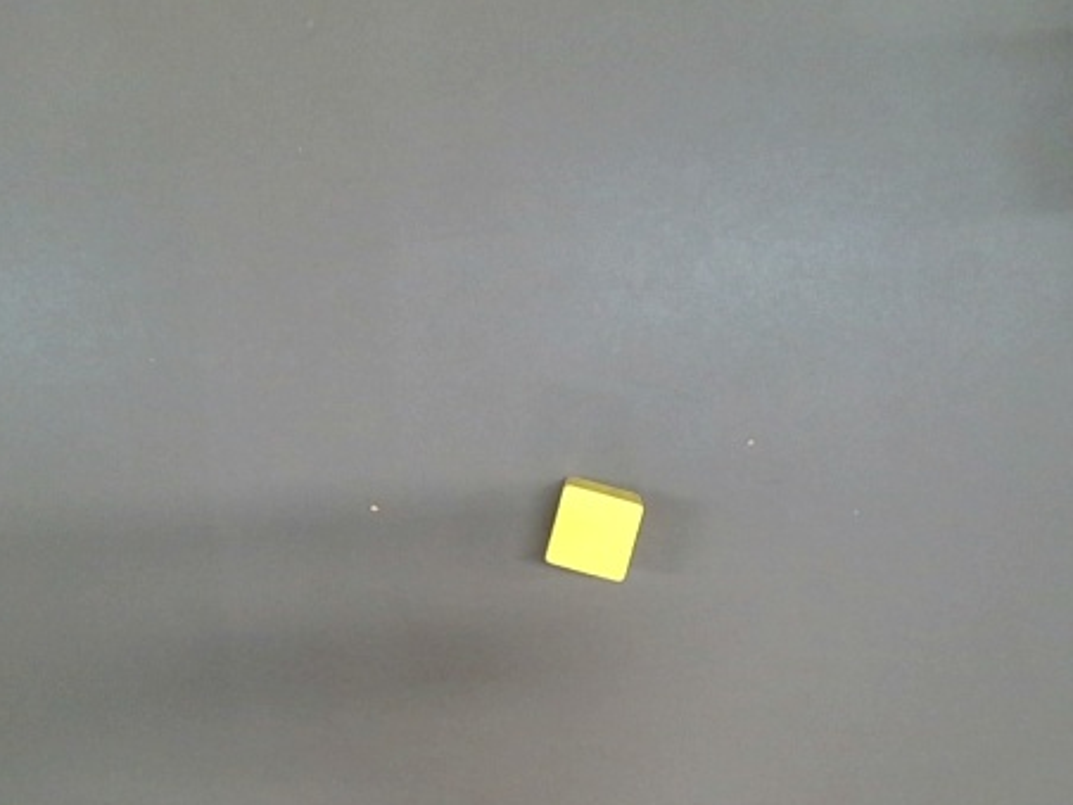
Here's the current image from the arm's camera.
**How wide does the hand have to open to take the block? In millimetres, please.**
Approximately 49mm.

